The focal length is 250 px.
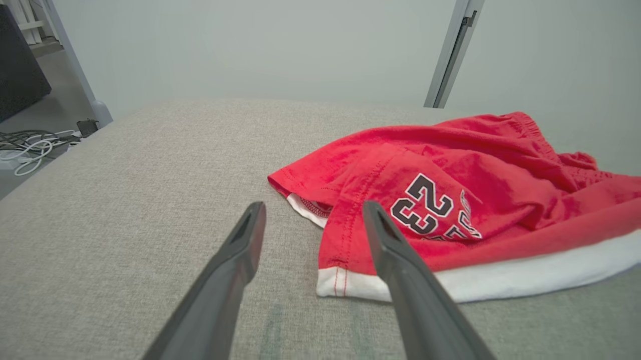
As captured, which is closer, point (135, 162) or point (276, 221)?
point (276, 221)

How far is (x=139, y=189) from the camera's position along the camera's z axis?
0.731 feet

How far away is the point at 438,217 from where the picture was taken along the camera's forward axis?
16.7 cm

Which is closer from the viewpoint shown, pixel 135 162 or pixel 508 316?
pixel 508 316

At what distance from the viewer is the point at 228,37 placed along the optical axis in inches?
23.77

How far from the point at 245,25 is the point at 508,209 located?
0.663 metres

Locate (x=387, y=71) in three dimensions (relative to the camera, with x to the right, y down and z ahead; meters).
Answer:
(0.177, -0.314, 0.652)

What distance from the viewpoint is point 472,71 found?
2.162ft

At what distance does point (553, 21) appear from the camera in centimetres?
56.6

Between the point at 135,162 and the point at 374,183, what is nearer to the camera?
the point at 374,183

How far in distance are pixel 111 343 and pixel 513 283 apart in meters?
0.247

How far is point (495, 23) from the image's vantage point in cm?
58.3

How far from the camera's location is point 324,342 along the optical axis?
136 mm

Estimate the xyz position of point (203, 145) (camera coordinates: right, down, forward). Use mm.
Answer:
(-135, -50, 281)

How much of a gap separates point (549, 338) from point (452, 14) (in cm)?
68.4

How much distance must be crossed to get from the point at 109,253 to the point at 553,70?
983 millimetres

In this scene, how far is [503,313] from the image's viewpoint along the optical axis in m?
0.151
